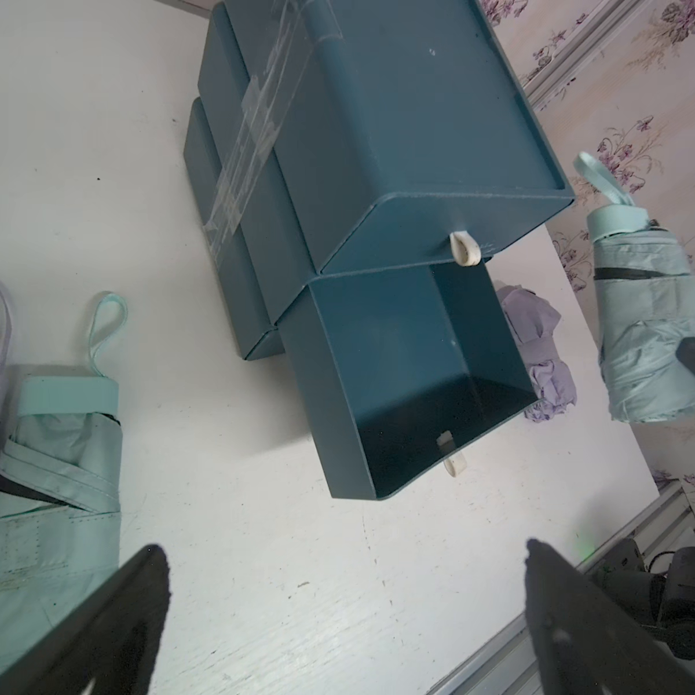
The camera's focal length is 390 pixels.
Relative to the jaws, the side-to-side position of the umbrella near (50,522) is 17.4 cm left.
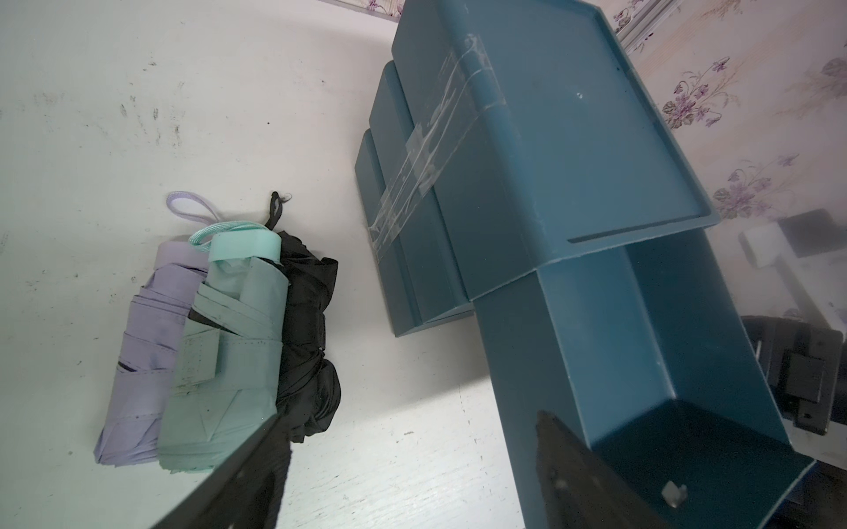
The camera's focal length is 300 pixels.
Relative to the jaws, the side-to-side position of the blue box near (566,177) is 8.2 cm right.
